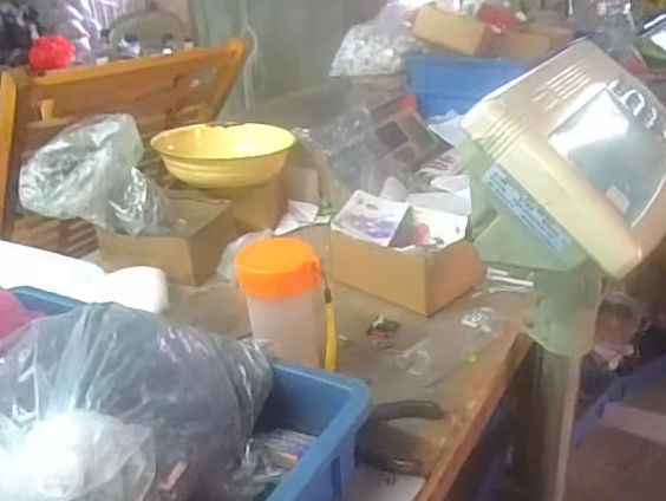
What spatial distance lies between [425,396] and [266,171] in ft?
1.527

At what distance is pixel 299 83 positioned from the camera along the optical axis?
1.527m

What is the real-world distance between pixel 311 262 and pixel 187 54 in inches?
30.23

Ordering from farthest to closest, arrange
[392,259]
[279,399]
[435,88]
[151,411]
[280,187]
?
[435,88] > [280,187] > [392,259] > [279,399] > [151,411]

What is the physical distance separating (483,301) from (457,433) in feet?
0.751

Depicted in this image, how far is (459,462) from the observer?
0.578 metres

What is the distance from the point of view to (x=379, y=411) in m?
0.583

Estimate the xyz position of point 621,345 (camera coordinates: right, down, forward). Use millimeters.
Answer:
(673, 222, 1554)

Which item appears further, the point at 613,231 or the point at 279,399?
the point at 279,399

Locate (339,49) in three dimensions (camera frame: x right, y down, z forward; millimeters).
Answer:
(14, -435, 1442)

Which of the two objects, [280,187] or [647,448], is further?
[647,448]

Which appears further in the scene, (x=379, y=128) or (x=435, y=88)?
(x=435, y=88)

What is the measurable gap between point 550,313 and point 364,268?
0.739 ft

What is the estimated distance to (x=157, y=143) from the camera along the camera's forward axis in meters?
0.940

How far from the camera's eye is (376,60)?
55.80 inches

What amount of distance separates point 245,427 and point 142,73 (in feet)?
2.868

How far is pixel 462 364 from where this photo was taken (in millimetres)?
642

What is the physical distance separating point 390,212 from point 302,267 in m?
0.255

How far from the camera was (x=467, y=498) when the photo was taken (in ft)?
3.232

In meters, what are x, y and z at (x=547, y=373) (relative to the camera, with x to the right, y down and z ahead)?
(0.212, 0.122, 0.659)

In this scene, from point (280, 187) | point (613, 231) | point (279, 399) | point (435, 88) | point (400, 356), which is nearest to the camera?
point (613, 231)

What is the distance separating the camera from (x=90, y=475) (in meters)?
0.364

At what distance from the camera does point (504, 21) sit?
1.603 metres
